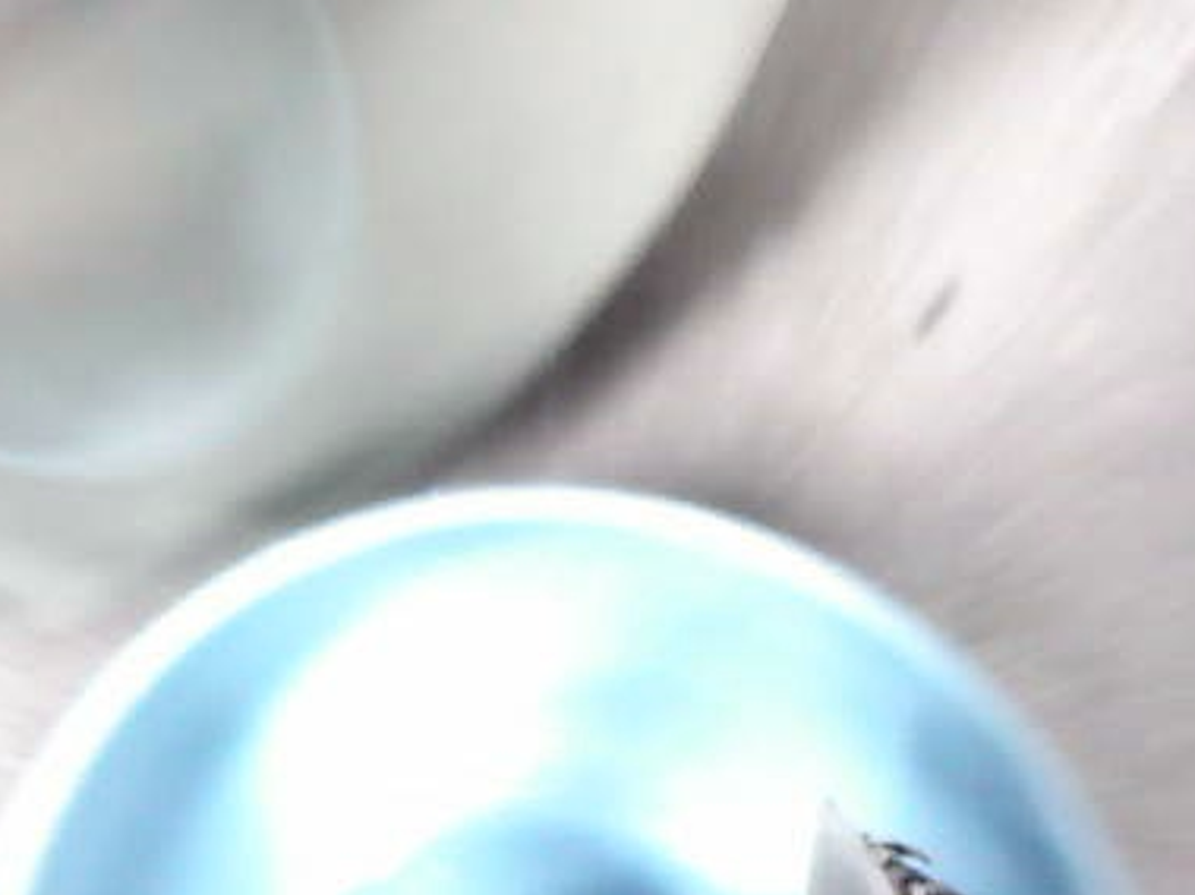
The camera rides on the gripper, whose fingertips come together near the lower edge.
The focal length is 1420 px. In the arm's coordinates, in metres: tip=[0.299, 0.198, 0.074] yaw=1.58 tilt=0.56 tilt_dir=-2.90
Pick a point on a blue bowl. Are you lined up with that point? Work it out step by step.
Blue bowl: at (461, 735)
Where the gripper would land: (467, 865)
Offset right in the picture ≈ 0.000 m
Offset up in the picture ≈ 0.017 m
Picture right, in the arm's axes = (cos(yaw), sin(yaw)) = (cos(1.58), sin(1.58)) = (-0.009, 1.000)
Picture up, in the arm's axes = (-sin(yaw), cos(yaw)) = (-1.000, -0.009)
Move = offset right × picture right + offset up × picture up = 0.000 × (-0.009, 1.000) + 0.017 × (-1.000, -0.009) = (-0.017, 0.000) m
Target = tip + move = (0.299, 0.198) + (-0.017, 0.000) = (0.282, 0.198) m
Length of the move = √((-0.017)² + 0.000²) = 0.017 m
Lined up (within 0.02 m)? 0.017 < 0.02, so yes
